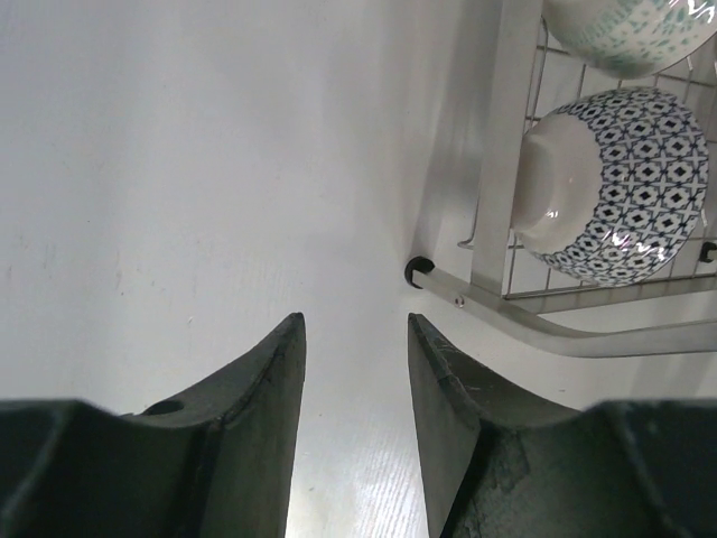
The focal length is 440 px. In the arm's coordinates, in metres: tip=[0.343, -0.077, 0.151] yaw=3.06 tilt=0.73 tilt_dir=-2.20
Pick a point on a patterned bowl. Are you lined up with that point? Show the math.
Patterned bowl: at (611, 187)
Where the gripper would land if lowered straight down: (263, 245)
Offset right in the image ≈ 0.139 m
Offset up in the image ≈ 0.038 m
Image right, in the arm's axes = (cos(yaw), sin(yaw)) = (cos(3.06), sin(3.06)) = (-0.997, 0.082)
Image up, in the arm's axes = (-sin(yaw), cos(yaw)) = (-0.082, -0.997)
Move = offset right * image right + offset up * image up = 0.139 * (-0.997, 0.082) + 0.038 * (-0.082, -0.997) = (-0.142, -0.026) m
Target = tip + move = (0.343, -0.077) + (-0.142, -0.026) = (0.201, -0.103) m
Length of the move = sqrt((-0.142)^2 + (-0.026)^2) = 0.144 m
Lined up (within 0.02 m)? 0.144 >= 0.02, so no
